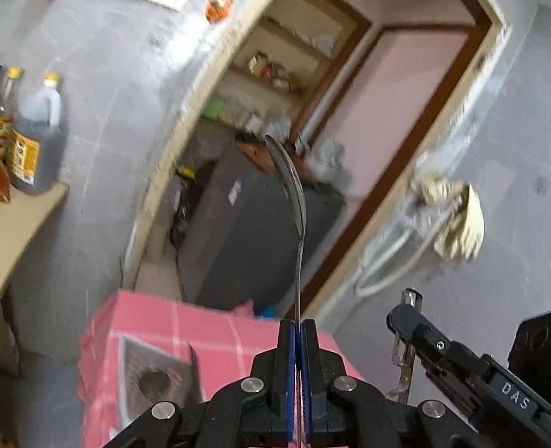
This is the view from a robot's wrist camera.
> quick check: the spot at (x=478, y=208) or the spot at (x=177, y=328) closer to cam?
The spot at (x=177, y=328)
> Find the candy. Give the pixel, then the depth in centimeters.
Can't see any candy
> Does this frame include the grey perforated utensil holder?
Yep
